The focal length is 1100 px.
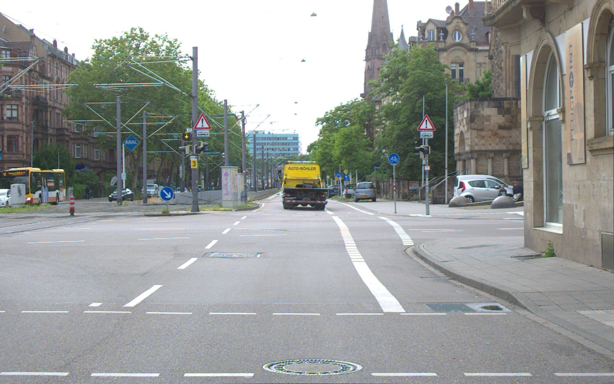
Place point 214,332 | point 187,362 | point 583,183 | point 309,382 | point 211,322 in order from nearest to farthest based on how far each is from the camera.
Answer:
1. point 309,382
2. point 187,362
3. point 214,332
4. point 211,322
5. point 583,183

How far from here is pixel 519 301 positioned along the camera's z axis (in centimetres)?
1346

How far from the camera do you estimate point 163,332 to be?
35.6ft

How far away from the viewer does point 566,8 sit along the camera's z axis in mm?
18893

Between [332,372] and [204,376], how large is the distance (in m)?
1.01

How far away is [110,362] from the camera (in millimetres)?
8778

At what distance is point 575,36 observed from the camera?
59.6ft

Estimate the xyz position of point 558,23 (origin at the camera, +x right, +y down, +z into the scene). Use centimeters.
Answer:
(453, -292, 1956)

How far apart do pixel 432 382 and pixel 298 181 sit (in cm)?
5836

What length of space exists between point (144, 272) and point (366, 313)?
615 cm

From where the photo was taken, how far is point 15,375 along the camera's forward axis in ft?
26.9

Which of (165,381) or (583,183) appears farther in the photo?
(583,183)

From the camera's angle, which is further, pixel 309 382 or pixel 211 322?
pixel 211 322

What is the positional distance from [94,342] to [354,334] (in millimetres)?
2512

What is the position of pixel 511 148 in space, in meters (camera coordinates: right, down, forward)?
(13.51, -2.55, 71.80)

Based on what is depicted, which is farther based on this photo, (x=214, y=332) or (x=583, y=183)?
(x=583, y=183)

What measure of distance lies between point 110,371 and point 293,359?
1.55 metres

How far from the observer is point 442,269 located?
20.2 m

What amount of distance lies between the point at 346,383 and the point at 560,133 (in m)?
14.0

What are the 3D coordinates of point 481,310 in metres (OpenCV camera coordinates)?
(2.09, 1.44, 12.97)

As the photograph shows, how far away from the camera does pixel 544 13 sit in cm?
1974

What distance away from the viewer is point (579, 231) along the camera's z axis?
18092 mm

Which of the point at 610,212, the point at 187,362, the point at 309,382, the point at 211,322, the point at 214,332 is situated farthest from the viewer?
the point at 610,212
